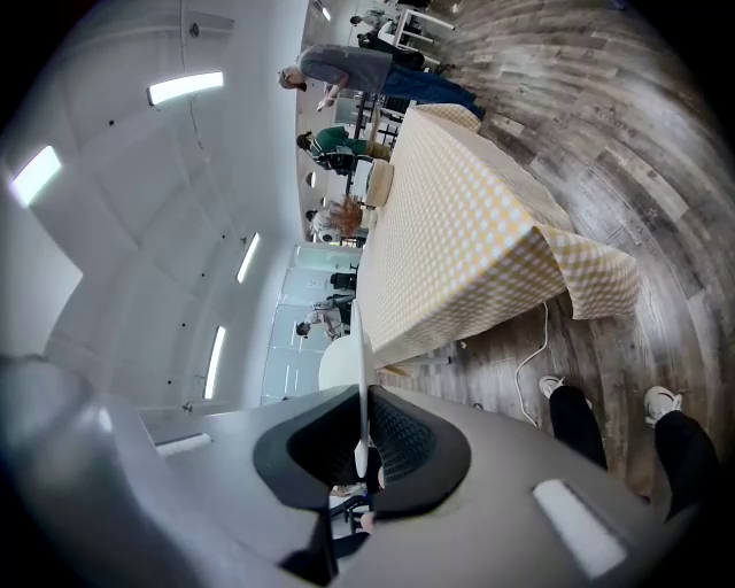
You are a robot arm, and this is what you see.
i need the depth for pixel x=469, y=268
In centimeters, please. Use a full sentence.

The camera is separated from pixel x=469, y=268 by 20.4 cm.

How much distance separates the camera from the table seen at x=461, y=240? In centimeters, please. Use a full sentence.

From where the picture was taken, the table seen at x=461, y=240 is about 22.2 cm away.

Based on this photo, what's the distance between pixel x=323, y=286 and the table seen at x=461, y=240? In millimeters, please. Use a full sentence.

The distance of pixel x=323, y=286 from the table seen at x=461, y=240 is about 4366 mm.

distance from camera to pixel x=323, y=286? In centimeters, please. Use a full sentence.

Pixel x=323, y=286 sits 439.3 cm from the camera.

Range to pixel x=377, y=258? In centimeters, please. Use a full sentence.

Relative to the camera, pixel x=377, y=258 sits at a depth of 76.6 cm.

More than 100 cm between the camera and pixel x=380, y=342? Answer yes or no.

No.

